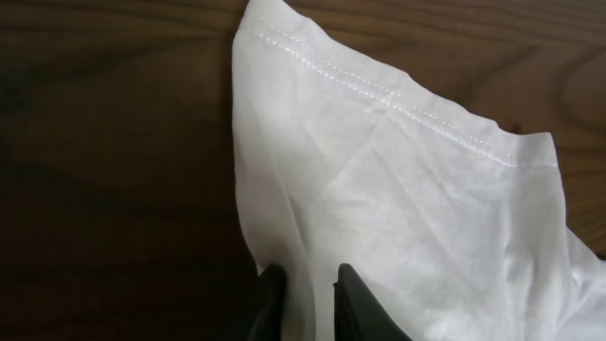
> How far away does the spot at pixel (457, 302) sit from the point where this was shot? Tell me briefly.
Estimated at 5.0 in.
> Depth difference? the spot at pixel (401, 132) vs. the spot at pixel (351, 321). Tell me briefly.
3.2 in.
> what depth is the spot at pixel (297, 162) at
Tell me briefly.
The spot at pixel (297, 162) sits about 4.7 in away.
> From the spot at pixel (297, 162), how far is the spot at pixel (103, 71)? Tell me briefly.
approx 3.0 in
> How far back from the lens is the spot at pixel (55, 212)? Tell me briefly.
Estimated at 3.7 in.
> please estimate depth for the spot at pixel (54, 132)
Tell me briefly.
3.9 in, roughly.
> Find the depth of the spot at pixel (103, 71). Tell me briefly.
4.3 in or so.
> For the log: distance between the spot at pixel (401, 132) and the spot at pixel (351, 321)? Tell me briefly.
I get 3.9 in.
